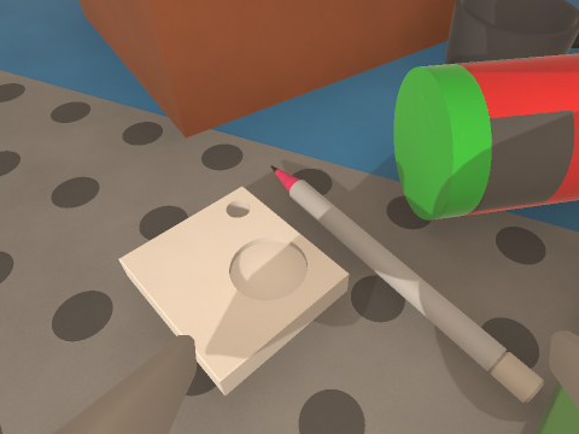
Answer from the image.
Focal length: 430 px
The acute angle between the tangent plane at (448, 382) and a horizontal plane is 0 deg.
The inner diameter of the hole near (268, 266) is 30 mm.
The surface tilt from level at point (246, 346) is 1 deg.
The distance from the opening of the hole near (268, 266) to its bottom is 3 mm.
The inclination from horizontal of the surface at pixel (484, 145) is 55 deg.
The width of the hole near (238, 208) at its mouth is 10 mm.
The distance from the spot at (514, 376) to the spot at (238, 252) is 108 mm.
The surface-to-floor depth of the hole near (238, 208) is 10 mm.
